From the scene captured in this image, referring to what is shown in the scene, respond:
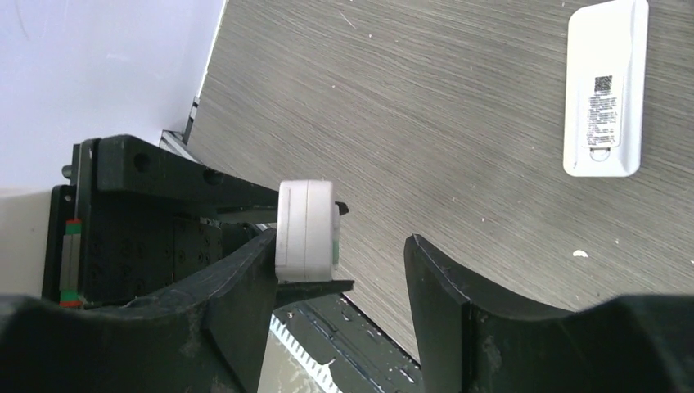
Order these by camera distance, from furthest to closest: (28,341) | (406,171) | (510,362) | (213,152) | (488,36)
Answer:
(213,152)
(406,171)
(488,36)
(510,362)
(28,341)

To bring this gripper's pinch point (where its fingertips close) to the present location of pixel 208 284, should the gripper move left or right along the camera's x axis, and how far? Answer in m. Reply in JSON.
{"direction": "left", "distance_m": 0.031}

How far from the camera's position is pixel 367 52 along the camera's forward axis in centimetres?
40.8

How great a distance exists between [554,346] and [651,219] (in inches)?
11.70

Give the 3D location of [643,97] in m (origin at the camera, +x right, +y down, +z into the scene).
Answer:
(0.223, -0.076, 0.265)

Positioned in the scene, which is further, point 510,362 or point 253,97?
point 253,97

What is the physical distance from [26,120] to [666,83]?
0.76m

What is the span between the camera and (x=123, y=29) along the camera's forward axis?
1.776 feet

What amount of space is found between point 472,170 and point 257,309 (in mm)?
283

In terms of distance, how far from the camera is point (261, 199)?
0.18 m

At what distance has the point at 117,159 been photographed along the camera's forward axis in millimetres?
128

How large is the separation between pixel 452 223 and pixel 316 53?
275mm

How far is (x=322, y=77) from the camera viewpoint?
449mm

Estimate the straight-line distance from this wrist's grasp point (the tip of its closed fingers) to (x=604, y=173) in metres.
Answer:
0.23

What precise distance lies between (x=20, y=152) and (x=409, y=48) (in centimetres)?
59.2

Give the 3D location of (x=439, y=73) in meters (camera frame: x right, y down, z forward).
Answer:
(0.092, -0.127, 0.359)

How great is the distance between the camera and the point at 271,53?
50.2 cm

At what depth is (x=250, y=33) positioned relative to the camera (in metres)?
0.53

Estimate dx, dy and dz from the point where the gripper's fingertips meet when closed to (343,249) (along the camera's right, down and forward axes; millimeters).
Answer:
(-4, 47, 289)

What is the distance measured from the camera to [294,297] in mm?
176

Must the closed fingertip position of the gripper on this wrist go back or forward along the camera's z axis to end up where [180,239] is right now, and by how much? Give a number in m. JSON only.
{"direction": "forward", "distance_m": 0.022}

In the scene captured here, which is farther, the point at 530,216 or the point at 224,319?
the point at 530,216

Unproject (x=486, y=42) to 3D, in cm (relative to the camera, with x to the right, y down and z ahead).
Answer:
(12.9, -14.6, 33.0)

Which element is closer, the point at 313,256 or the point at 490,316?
the point at 490,316

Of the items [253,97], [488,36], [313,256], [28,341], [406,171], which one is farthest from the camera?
[253,97]

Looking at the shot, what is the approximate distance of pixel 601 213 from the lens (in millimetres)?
283

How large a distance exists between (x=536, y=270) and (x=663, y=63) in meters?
0.18
